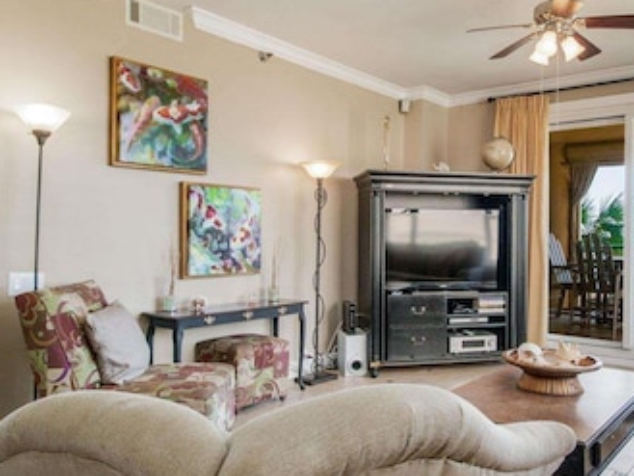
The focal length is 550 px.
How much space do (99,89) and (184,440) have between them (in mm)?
3334

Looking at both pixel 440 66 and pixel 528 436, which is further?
pixel 440 66

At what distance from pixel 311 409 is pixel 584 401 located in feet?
6.64

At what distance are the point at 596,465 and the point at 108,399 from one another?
6.03 ft

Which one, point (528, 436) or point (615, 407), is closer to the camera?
point (528, 436)

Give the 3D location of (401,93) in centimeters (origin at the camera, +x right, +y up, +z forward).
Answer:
(91, 150, 565)

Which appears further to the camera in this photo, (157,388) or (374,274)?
(374,274)

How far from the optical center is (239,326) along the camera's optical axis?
14.0ft

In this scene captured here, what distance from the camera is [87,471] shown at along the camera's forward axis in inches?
29.5

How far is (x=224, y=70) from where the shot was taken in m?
4.20

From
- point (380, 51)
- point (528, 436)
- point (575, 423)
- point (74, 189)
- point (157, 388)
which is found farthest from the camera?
point (380, 51)

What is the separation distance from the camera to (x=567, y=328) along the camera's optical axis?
5.46 m

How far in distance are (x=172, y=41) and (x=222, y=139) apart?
716 mm

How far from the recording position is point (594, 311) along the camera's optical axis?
526 centimetres

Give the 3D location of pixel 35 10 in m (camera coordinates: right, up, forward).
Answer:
(-1.50, 1.25, 3.34)

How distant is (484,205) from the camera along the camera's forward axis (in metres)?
5.05

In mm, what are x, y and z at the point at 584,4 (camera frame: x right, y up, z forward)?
(1764, 1532, 3390)

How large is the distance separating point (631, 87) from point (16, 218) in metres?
4.79

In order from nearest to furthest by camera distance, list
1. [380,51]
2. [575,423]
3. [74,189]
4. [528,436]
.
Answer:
[528,436], [575,423], [74,189], [380,51]

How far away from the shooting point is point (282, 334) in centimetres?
462

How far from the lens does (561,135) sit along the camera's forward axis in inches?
217

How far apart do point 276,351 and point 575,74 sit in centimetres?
365

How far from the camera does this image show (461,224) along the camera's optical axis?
498 cm
